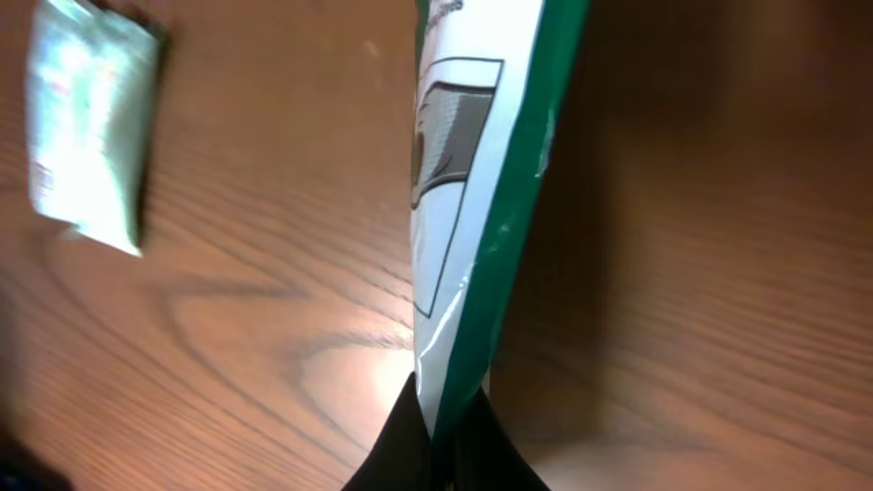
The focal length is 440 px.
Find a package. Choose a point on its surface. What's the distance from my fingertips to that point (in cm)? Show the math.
Where the fingertips would meet: at (431, 406), depth ≈ 9.5 cm
Package: at (92, 67), depth ≈ 23.0 cm
Ahead = object depth − fingertip depth = 23.0 − 9.5 = 13.5 cm
Right of the fingertips ≈ -17.9 cm
Down from the fingertips ≈ -12.8 cm
Total distance = √(ahead² + right² + down²) = √(13.5² + (-17.9)² + (-12.8)²) = 25.8 cm
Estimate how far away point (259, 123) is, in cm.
23.4
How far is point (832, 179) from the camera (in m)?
0.16
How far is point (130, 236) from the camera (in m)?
0.26
